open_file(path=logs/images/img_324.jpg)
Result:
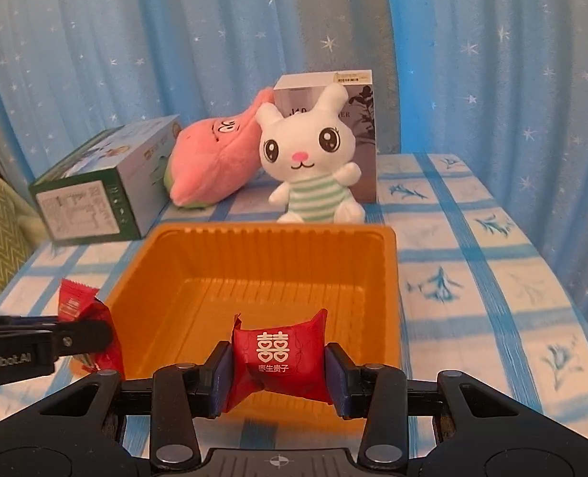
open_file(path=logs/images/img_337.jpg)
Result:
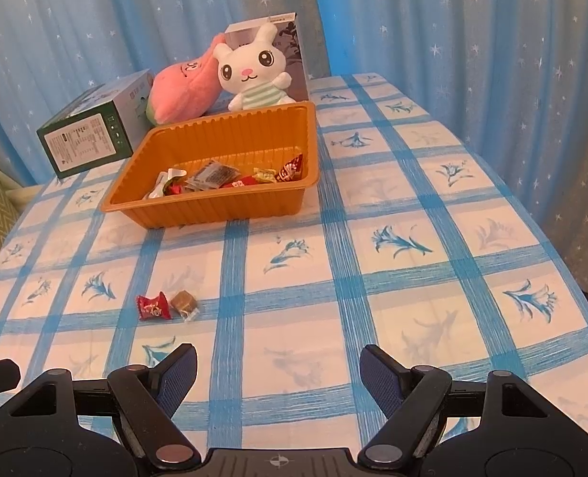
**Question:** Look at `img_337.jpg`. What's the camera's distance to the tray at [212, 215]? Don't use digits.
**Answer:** four hundred thirty-seven millimetres

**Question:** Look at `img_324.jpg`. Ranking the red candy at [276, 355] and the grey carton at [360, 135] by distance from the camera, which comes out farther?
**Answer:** the grey carton

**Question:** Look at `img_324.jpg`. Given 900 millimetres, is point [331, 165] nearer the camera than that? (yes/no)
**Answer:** yes

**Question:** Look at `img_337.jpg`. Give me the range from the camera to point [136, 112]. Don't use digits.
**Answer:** six hundred eighty-three millimetres

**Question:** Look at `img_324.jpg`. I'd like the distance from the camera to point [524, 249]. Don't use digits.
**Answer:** four hundred two millimetres

